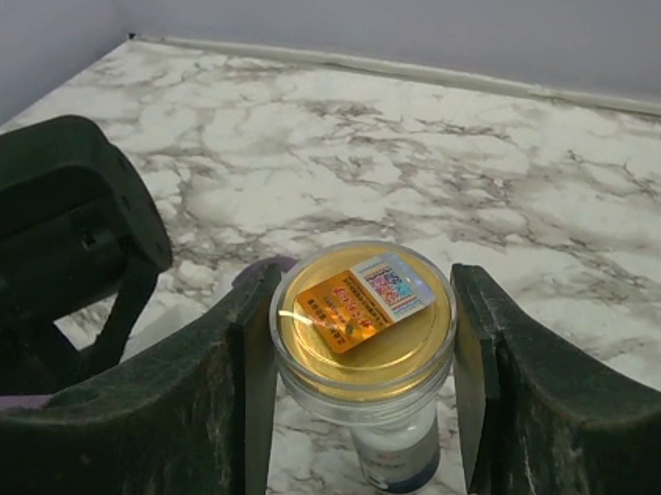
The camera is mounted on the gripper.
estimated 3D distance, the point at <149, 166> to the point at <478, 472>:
606 mm
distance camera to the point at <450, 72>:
701 mm
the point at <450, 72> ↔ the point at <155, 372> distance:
672 mm
